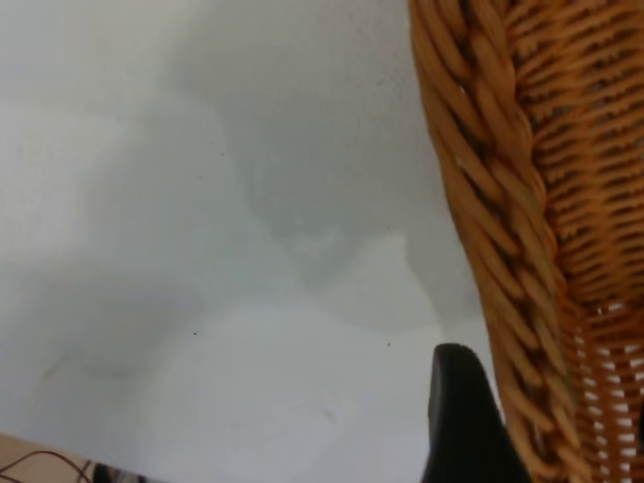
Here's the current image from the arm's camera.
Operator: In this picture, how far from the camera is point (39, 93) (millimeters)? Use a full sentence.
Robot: In this image, the depth of point (39, 93) is roughly 194 mm.
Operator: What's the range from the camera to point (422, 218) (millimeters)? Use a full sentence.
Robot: In this image, the depth of point (422, 218) is roughly 222 mm.
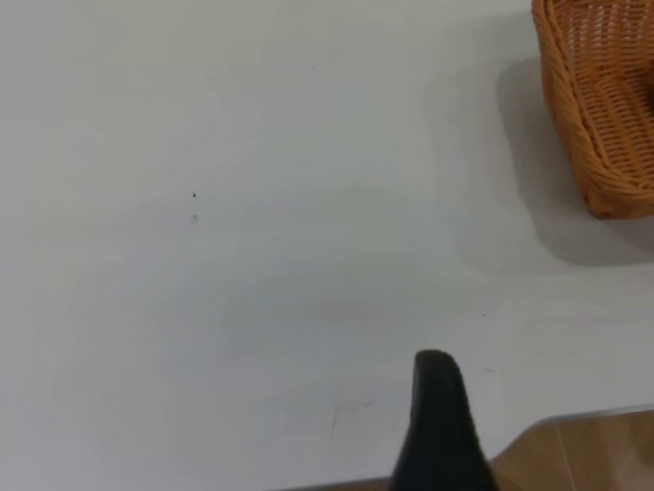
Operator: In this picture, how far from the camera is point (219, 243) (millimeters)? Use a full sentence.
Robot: In this image, the depth of point (219, 243) is roughly 473 mm.
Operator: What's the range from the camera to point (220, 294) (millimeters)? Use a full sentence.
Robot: In this image, the depth of point (220, 294) is roughly 454 mm.
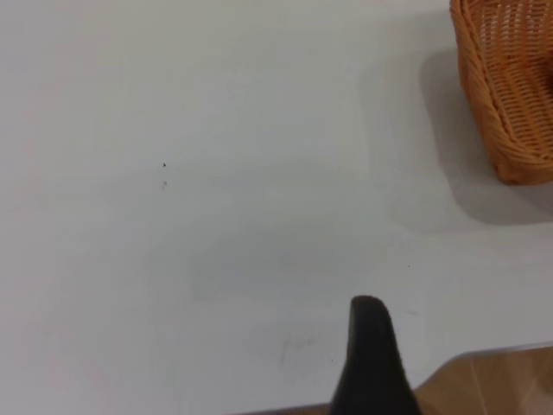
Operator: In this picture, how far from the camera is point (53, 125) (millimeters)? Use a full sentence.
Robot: In this image, the depth of point (53, 125) is roughly 516 mm.
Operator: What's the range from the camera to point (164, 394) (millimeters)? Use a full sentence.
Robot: In this image, the depth of point (164, 394) is roughly 401 mm.
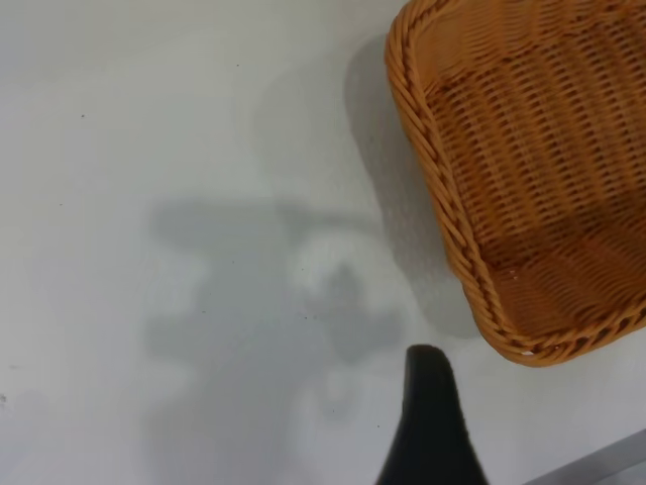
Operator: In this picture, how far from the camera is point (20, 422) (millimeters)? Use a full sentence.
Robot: In this image, the depth of point (20, 422) is roughly 375 mm.
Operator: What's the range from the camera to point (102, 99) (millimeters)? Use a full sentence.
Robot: In this image, the depth of point (102, 99) is roughly 377 mm.
